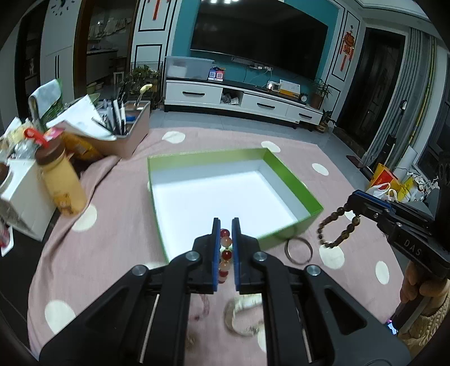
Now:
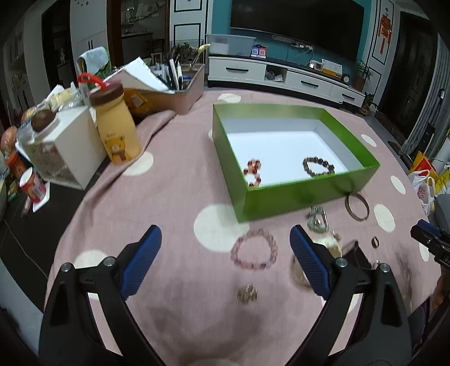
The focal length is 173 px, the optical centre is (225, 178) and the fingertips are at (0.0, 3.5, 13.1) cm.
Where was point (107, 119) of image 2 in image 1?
[52, 177]
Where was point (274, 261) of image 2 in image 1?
[207, 314]
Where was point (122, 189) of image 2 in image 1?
[72, 244]
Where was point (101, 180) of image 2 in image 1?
[54, 235]
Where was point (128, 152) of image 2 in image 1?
[74, 206]
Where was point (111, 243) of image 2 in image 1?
[70, 295]
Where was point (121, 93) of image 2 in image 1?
[62, 151]
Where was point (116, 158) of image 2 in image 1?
[64, 212]
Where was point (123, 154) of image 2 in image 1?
[70, 209]
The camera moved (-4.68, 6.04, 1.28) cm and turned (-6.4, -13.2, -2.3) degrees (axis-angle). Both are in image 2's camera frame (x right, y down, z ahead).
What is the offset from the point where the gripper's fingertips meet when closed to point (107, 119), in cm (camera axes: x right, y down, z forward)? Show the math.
Same point in image 1: (52, 177)
Lens distortion: too large to triangulate
Depth ≈ 21.8 cm
Right of the camera ≈ -18.7 cm
Down from the camera ≈ -9.3 cm
From the fingertips = (right, down, depth) - fingertips = (-18.7, -9.3, 21.8) - (0.0, 3.5, 13.1) = (-18.7, -12.8, 8.7) cm
Between the fingers? no
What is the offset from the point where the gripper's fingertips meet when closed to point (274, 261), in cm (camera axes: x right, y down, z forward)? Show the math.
Same point in image 1: (207, 314)
Lens distortion: too large to triangulate
Depth ≈ 18.8 cm
Right of the camera ≈ 6.1 cm
Down from the camera ≈ 10.2 cm
From the fingertips = (right, down, depth) - fingertips = (6.1, 10.2, 18.8) - (0.0, 3.5, 13.1) = (6.1, 6.7, 5.7) cm
Between the fingers? no
